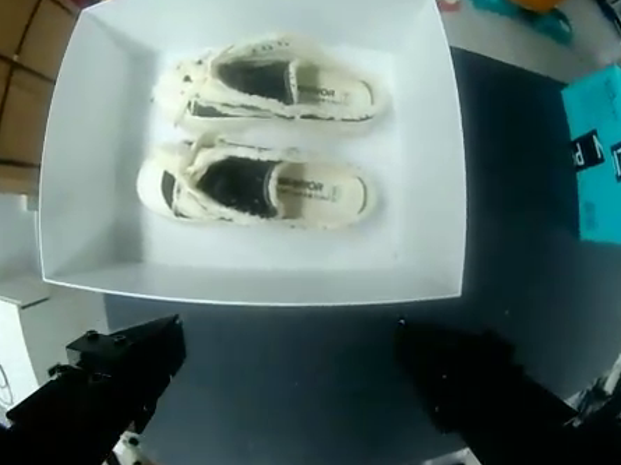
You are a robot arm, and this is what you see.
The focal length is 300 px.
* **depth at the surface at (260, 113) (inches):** 10.9
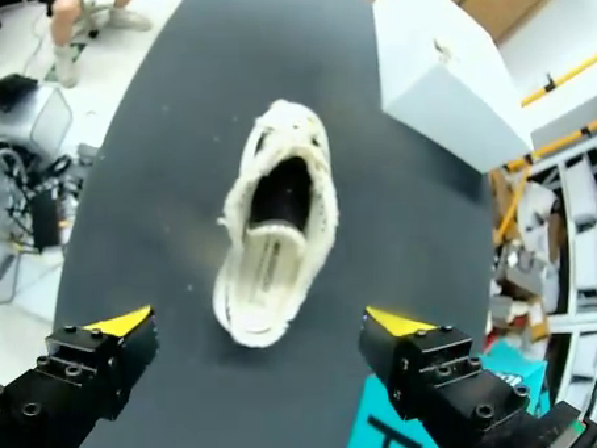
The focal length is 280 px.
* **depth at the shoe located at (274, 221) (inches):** 9.2
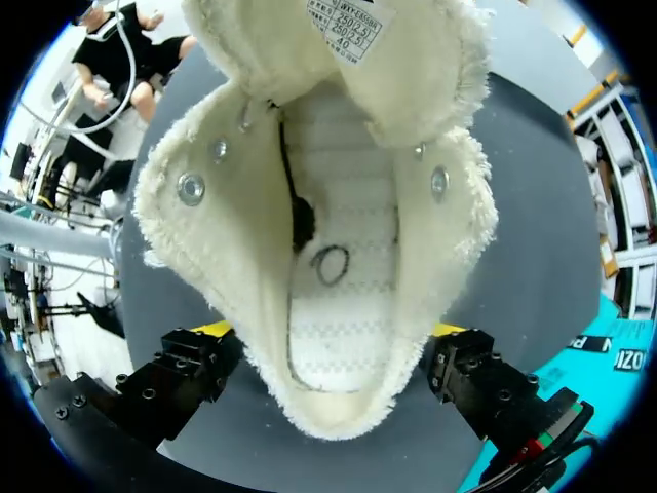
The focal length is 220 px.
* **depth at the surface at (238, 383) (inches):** 5.0
